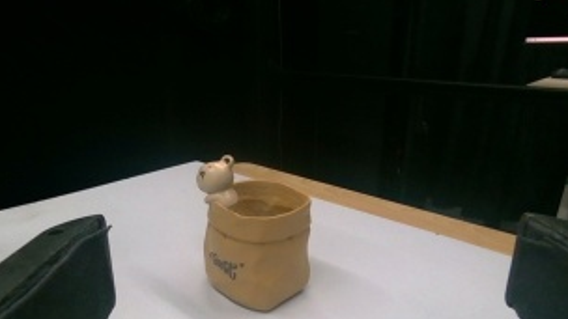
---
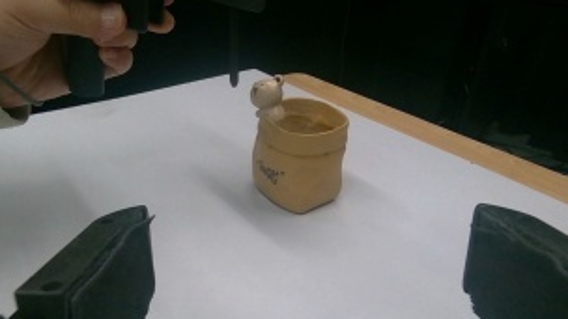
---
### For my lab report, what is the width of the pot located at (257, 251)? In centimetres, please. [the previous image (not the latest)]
7.7

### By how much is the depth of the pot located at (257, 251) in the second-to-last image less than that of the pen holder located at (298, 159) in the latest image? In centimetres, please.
4.5

